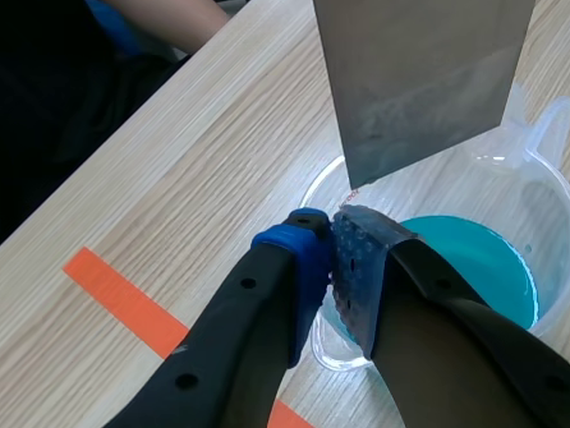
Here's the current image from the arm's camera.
A string stretched from the surface at (x=166, y=308) to the surface at (x=146, y=285) would measure 0.023 metres.
The estimated distance from the surface at (x=201, y=161) to the surface at (x=81, y=378) is 0.152 metres.
The Euclidean distance from the surface at (x=307, y=141) to the surface at (x=95, y=312) measures 0.166 metres.
Looking through the camera, the surface at (x=201, y=161) is about 0.342 metres away.
The distance from the camera to the surface at (x=403, y=254) is 0.097 metres.
From the viewpoint of this photo, the surface at (x=307, y=141) is 0.324 metres away.
